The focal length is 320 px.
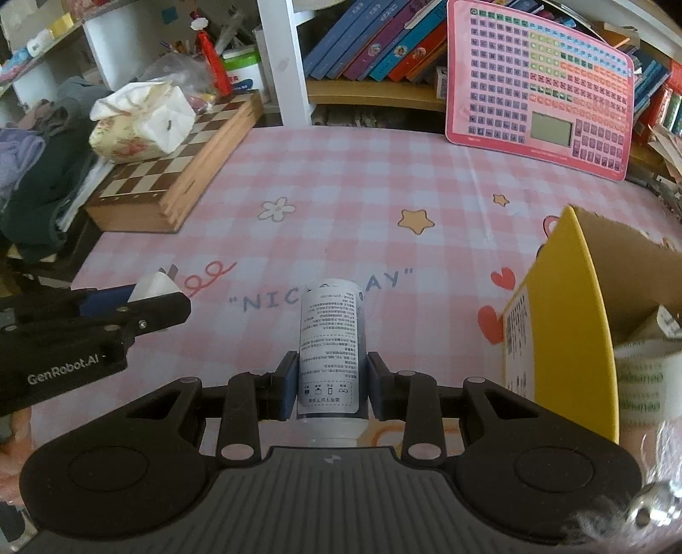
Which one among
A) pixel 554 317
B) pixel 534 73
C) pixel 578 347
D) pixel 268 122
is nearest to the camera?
pixel 578 347

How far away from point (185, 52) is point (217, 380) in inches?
24.70

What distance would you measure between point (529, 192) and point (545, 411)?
0.346m

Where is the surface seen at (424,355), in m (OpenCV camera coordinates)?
(0.069, 0.052, 0.222)

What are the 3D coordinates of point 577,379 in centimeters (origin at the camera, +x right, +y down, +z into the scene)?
(11.2, 4.3, 10.7)

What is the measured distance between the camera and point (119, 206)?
0.994 ft

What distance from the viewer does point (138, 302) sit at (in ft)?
0.485

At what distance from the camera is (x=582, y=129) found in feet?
1.009

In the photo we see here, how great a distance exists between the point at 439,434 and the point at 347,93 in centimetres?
47.4

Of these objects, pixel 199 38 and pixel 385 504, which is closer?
pixel 385 504

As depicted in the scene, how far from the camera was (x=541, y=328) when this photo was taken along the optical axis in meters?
0.156

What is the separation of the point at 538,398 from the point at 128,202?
404 mm

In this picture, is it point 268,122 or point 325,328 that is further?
point 268,122

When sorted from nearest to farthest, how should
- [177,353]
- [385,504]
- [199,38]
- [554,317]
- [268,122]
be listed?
[385,504] → [554,317] → [177,353] → [199,38] → [268,122]

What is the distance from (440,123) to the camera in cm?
43.1

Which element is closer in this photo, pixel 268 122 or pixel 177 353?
pixel 177 353

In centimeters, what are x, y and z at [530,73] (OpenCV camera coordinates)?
(26.8, -28.3, 29.3)

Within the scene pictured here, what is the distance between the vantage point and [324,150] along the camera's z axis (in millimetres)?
386

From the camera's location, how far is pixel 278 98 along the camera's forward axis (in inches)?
15.78

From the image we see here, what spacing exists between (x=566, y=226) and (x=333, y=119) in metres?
0.406

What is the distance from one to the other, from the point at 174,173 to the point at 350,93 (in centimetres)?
27.8

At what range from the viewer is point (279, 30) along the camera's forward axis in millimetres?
312

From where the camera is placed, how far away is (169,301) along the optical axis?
0.165m
